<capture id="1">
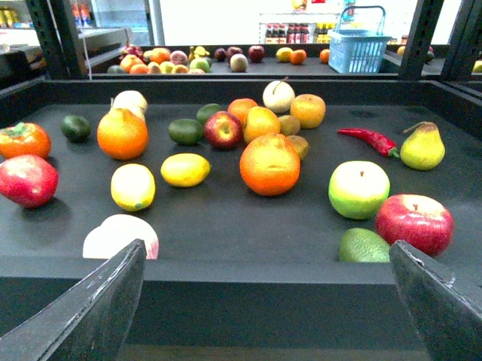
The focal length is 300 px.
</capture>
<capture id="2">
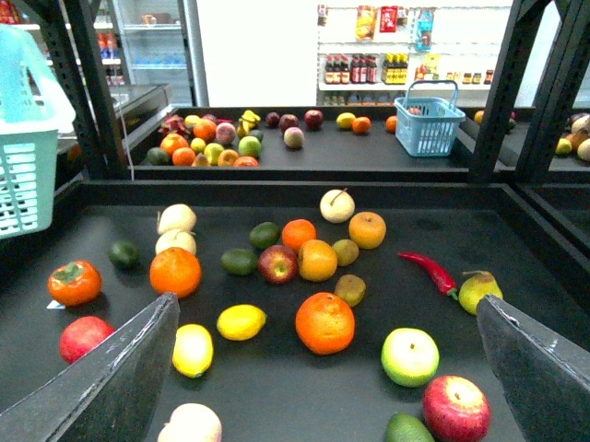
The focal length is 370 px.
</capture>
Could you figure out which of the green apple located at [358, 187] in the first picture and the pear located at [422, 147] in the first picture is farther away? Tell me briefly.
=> The pear, by depth.
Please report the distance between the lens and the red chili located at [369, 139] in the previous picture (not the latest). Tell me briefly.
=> It's about 66.5 cm away.
